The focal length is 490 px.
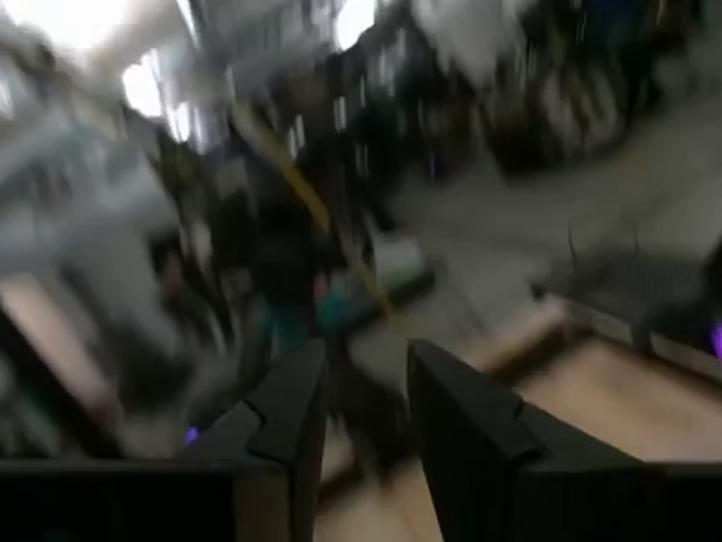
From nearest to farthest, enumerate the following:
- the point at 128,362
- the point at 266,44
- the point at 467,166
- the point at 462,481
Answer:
1. the point at 462,481
2. the point at 128,362
3. the point at 266,44
4. the point at 467,166

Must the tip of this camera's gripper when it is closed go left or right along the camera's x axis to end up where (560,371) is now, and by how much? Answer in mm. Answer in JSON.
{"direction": "right", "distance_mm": 310}

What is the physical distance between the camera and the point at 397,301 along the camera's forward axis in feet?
3.836

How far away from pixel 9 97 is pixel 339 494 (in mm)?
4214

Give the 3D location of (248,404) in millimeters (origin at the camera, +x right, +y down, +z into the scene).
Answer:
(-17, 20, 72)

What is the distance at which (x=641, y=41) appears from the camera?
4500mm

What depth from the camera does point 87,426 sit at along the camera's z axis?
2.094 ft

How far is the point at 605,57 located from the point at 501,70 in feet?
3.111

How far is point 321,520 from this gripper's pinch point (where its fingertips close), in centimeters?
74.2

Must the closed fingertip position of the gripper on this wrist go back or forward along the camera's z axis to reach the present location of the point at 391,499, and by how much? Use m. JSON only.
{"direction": "forward", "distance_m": 0.606}

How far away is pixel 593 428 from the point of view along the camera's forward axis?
644 mm

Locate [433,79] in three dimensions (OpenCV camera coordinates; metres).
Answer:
(0.629, -1.677, 4.314)

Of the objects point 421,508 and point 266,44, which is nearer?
point 421,508

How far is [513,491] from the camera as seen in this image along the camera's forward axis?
6.3 cm

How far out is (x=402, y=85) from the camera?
4.269 metres

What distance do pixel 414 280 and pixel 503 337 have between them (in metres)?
0.292

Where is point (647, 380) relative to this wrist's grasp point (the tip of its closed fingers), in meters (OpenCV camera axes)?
(0.379, 0.126, 0.563)

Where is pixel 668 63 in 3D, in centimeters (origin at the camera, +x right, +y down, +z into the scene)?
(271.9, -183.5, 449.5)

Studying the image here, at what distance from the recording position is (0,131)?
11.671 feet

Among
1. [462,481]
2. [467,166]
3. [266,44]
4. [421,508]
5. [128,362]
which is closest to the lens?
[462,481]

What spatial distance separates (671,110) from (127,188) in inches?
178.95

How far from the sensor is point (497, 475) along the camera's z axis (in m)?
0.067

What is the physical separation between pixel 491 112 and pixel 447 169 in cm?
64.1

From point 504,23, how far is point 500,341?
4278 mm

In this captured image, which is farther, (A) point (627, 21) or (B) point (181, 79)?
(A) point (627, 21)

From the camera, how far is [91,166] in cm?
381.7

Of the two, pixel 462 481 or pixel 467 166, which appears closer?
pixel 462 481
